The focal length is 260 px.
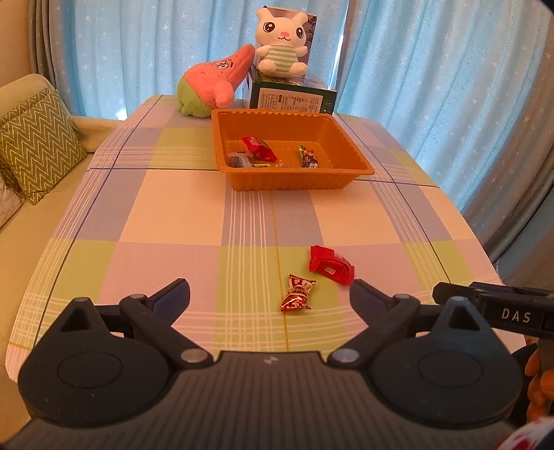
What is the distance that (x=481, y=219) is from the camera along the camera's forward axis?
102.6cm

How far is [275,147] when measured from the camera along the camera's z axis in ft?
1.728

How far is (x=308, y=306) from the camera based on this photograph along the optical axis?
0.291 m

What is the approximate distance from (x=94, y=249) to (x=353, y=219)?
0.401 m

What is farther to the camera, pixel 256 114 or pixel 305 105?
pixel 305 105

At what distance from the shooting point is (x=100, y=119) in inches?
35.94

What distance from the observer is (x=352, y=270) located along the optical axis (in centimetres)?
32.8

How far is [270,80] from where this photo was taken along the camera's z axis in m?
0.519

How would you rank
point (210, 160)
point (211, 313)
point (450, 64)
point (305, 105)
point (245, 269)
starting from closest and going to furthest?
1. point (211, 313)
2. point (245, 269)
3. point (210, 160)
4. point (305, 105)
5. point (450, 64)

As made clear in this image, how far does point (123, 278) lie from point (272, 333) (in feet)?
0.619

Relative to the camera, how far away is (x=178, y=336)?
66mm

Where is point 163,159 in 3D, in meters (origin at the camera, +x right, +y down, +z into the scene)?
(-0.204, -0.112, 0.453)

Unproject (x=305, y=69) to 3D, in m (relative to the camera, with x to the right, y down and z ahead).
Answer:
(0.078, -0.335, 0.511)

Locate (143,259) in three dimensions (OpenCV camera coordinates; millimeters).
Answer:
(-161, 52, 297)

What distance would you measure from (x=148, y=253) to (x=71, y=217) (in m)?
0.160

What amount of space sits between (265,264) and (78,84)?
133.5 cm

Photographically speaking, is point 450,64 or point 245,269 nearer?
point 245,269

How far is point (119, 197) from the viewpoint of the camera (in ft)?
1.197

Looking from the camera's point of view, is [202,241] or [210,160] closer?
[202,241]

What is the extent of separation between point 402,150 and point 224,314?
67.4cm

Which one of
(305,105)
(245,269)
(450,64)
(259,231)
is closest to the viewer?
(245,269)

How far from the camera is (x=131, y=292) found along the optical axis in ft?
0.861

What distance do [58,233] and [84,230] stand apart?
1.92 inches
